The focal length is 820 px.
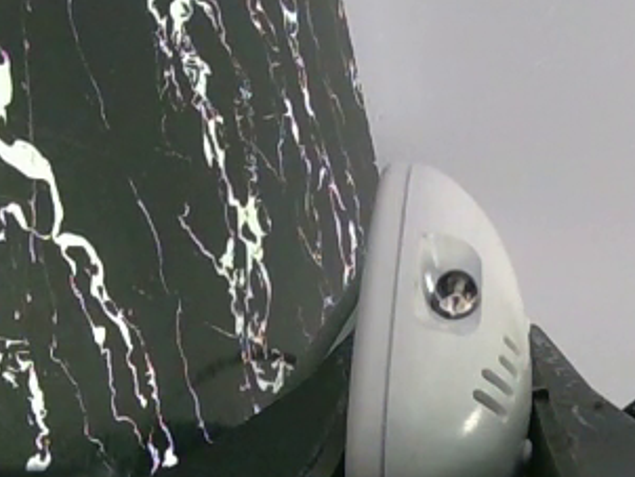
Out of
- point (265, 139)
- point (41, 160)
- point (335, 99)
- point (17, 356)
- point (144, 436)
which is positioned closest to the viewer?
point (17, 356)

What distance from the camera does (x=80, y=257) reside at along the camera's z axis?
0.324m

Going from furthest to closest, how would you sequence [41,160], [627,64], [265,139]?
[627,64], [265,139], [41,160]

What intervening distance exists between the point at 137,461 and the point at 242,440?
26.6cm

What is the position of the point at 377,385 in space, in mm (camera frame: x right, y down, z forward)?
(6, 15, 81)

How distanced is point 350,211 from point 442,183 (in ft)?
1.689

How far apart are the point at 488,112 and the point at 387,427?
647 millimetres

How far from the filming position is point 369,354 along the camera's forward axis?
83mm

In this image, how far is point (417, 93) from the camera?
2.329ft

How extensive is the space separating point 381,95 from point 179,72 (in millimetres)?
320

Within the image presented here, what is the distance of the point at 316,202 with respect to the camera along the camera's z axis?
550 millimetres

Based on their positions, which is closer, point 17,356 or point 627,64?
point 17,356

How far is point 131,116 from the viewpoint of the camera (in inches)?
14.33

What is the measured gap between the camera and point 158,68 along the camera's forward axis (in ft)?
1.271

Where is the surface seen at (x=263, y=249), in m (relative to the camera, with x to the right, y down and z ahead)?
(-0.029, 0.006, 0.468)

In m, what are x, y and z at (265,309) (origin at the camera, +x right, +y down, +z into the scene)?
(-0.027, 0.039, 0.463)

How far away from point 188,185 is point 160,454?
12.3 cm

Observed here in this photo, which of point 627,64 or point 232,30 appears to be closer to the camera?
point 232,30

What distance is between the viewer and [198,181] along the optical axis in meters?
0.411

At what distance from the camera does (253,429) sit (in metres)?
0.096

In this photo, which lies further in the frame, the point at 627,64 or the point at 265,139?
the point at 627,64

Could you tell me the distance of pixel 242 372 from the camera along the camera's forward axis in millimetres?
433

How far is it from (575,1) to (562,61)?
0.166 ft
